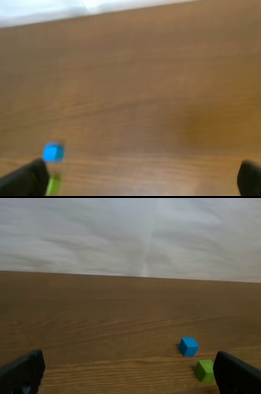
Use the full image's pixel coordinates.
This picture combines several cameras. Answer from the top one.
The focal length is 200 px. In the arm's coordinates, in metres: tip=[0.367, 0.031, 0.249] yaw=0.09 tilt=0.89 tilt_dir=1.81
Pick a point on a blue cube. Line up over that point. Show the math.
Blue cube: at (53, 151)
Going straight down, the gripper lands at: (169, 183)
Gap right in the picture ~ -0.216 m
Gap up in the picture ~ 0.051 m
Picture right, in the arm's axes = (cos(yaw), sin(yaw)) = (cos(0.09), sin(0.09)) = (0.996, 0.090)
Picture up, in the arm's axes = (-sin(yaw), cos(yaw)) = (-0.090, 0.996)
Move = gap right * picture right + gap up * picture up = -0.216 * (0.996, 0.090) + 0.051 * (-0.090, 0.996) = (-0.220, 0.031) m
Goal = tip + move = (0.367, 0.031) + (-0.220, 0.031) = (0.147, 0.062) m
Distance to move = sqrt((-0.220)**2 + 0.031**2) = 0.222 m
Lined up already (within 0.02 m)? 0.222 >= 0.02, so no
